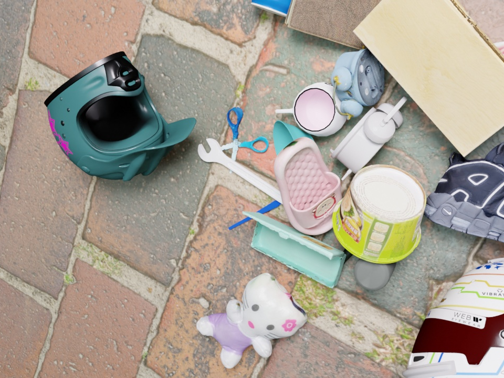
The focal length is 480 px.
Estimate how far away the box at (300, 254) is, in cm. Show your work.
Edge pixels: (243, 213), (345, 261)
Physical span across the view ~ 20.1 cm
Span in the image = sqrt((345 - 243)**2 + (261 - 213)**2) = 113 px
Distance from the camera = focal length * physical span / span in the image = 480 * 20.1 / 113 = 85.4 cm
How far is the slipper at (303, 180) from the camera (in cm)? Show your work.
Edge pixels: (289, 143), (328, 230)
Physical span across the view ~ 15.6 cm
Span in the image = sqrt((328 - 289)**2 + (230 - 143)**2) = 95 px
Distance from the camera = focal length * physical span / span in the image = 480 * 15.6 / 95 = 78.8 cm
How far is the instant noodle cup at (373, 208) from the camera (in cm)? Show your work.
Edge pixels: (379, 164), (379, 264)
Physical span across the view ~ 15.7 cm
Span in the image = 264 - 164 = 100 px
Distance from the camera = focal length * physical span / span in the image = 480 * 15.7 / 100 = 75.4 cm
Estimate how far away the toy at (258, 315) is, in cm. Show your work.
Edge pixels: (221, 361), (297, 303)
Physical span across the view ~ 18.4 cm
Span in the image = sqrt((297 - 221)**2 + (361 - 303)**2) = 96 px
Distance from the camera = focal length * physical span / span in the image = 480 * 18.4 / 96 = 92.0 cm
